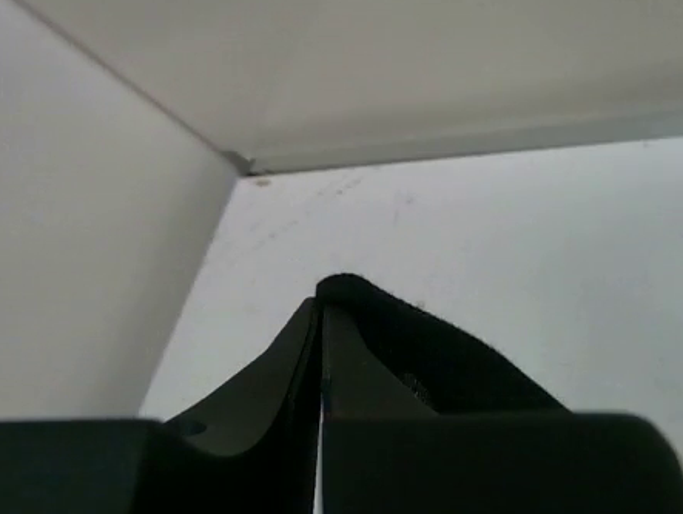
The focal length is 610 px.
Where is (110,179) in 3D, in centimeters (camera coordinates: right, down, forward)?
(-28.9, -9.6, 75.4)

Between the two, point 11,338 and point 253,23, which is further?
point 11,338

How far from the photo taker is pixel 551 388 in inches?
16.26

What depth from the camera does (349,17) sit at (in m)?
0.473

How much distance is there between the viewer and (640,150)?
0.446 m

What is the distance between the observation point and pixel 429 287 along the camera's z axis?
516 millimetres

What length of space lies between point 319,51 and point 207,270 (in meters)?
0.324

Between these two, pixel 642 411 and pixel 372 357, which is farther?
pixel 642 411

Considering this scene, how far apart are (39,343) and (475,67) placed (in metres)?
0.566

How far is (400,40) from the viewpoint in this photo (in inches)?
18.89

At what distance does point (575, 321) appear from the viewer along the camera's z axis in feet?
1.385

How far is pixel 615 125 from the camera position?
46.7 cm

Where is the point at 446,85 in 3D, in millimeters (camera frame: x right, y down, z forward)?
(91, -148, 519)

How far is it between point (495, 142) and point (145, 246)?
47.7 centimetres

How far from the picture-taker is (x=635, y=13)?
375 millimetres

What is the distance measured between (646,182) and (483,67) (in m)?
0.152

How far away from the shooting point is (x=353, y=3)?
18.01 inches

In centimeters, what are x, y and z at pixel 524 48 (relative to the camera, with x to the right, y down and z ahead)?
(13.6, -15.4, 44.0)

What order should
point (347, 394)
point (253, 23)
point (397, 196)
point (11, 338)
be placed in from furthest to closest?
point (11, 338)
point (397, 196)
point (253, 23)
point (347, 394)

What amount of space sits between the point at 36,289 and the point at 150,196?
18.3 centimetres

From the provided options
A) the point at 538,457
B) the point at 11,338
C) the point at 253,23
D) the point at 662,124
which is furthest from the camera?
the point at 11,338

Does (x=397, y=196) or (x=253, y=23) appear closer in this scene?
(x=253, y=23)
